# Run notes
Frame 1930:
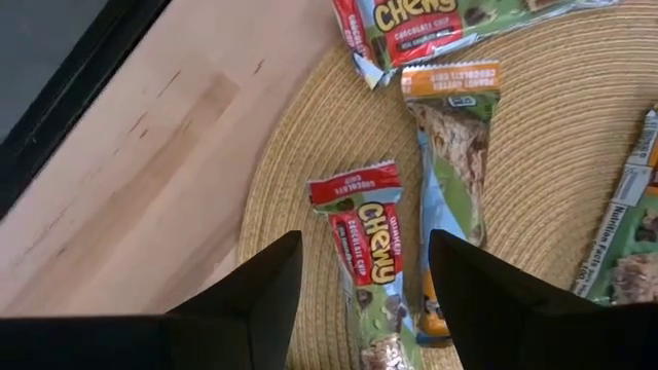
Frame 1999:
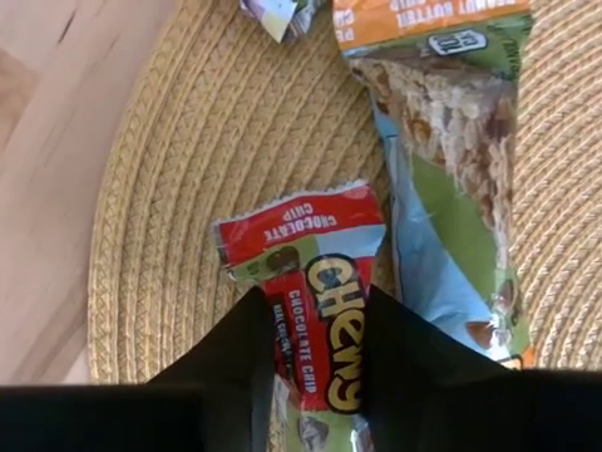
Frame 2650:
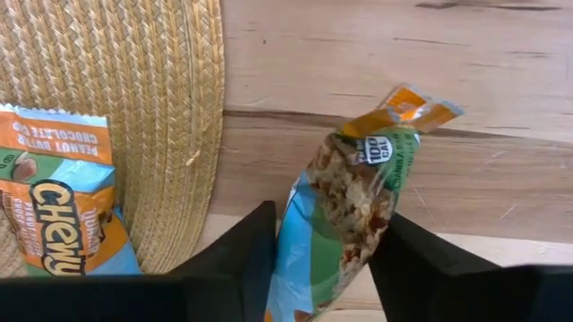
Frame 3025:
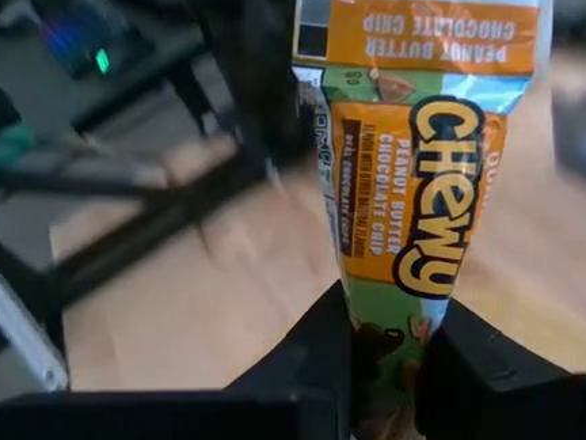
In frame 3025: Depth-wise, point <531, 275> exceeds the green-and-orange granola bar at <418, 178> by 308 mm.
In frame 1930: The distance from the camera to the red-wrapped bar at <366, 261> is 148 mm.
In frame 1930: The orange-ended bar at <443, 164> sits 144 mm from the camera.
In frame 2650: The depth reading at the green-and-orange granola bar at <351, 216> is 74 mm.
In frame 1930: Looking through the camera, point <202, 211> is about 168 mm away.
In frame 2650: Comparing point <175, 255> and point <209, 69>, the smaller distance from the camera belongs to point <209, 69>.
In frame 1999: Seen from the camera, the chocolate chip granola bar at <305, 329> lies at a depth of 89 mm.
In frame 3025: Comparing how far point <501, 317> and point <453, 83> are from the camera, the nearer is point <453, 83>.
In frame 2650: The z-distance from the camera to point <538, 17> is 73 mm.
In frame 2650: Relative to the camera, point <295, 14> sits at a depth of 72 mm.
